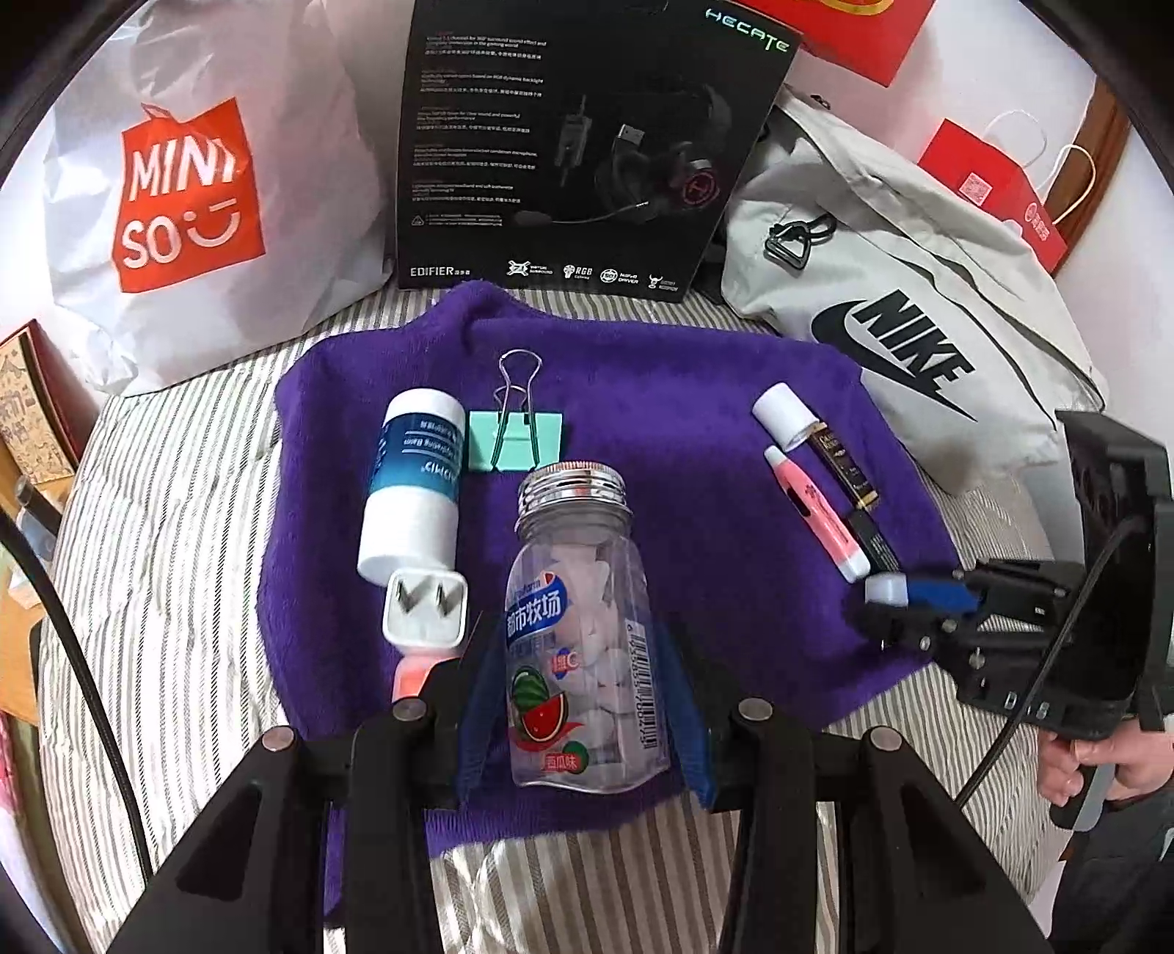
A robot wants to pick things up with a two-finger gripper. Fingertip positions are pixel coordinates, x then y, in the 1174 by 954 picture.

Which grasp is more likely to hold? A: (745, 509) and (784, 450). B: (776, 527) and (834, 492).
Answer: B

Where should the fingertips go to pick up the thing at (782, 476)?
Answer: [[798, 551], [825, 482]]

